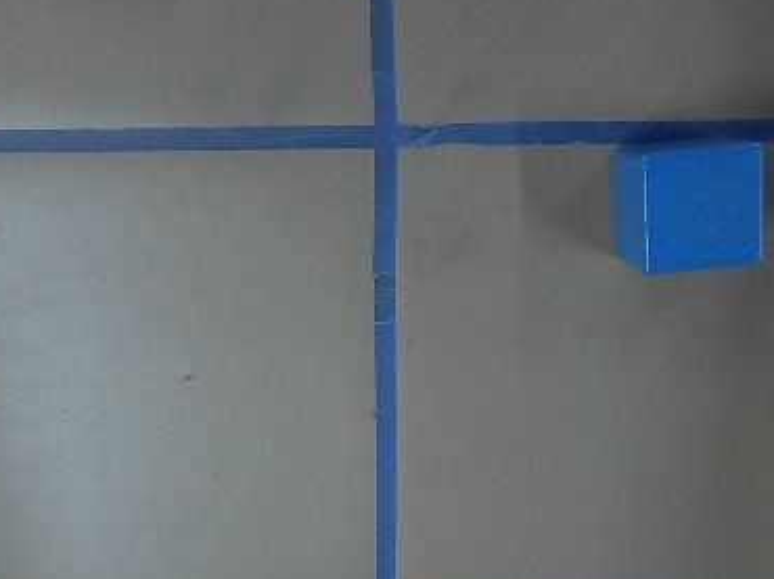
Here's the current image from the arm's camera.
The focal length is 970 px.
What depth would a depth sensor at the camera report for the blue block? I need it in centimeters. Answer in a sentence.
Answer:
The distance from the camera to the blue block comes out to 39.2cm.
Ignore everything else; how wide is the blue block? I need it in centimeters. Answer in a sentence.
Answer:
In reality, the blue block is 6.0cm wide.
